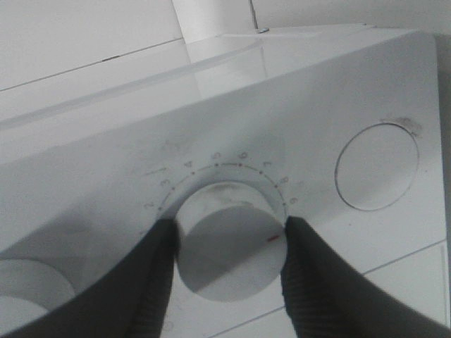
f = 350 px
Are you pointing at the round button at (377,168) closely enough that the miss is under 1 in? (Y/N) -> N.
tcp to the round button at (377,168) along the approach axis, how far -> 0.022 m.
